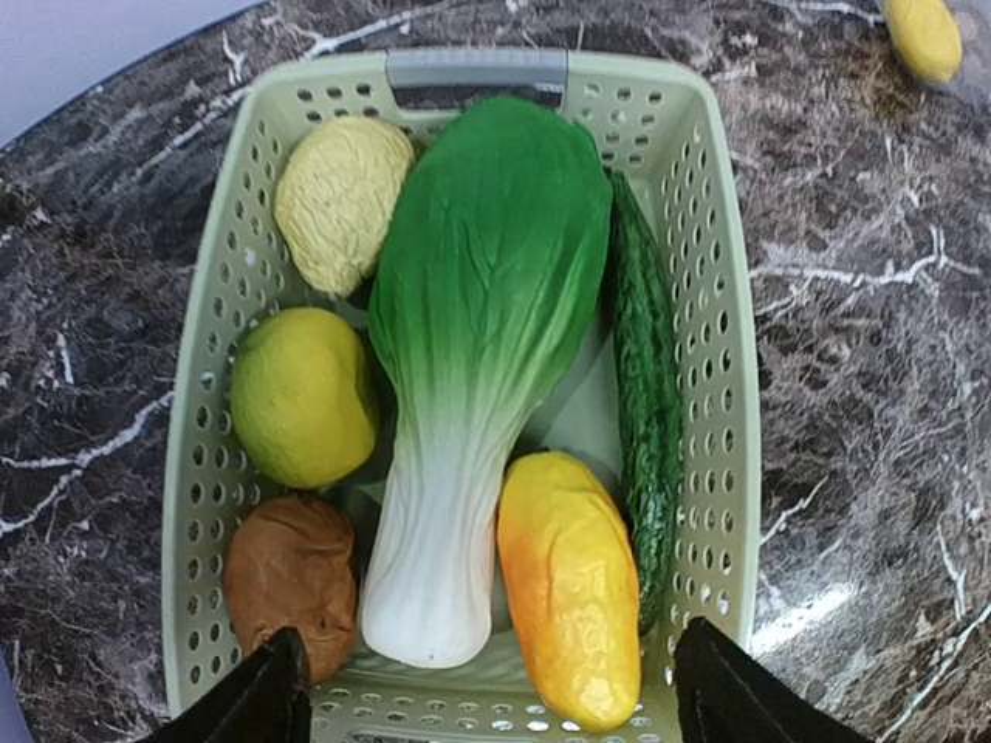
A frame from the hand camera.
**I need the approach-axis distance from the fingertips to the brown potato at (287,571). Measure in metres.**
0.071

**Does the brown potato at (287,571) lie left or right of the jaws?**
left

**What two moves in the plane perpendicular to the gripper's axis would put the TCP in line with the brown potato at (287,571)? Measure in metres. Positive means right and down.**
[-0.075, 0.053]

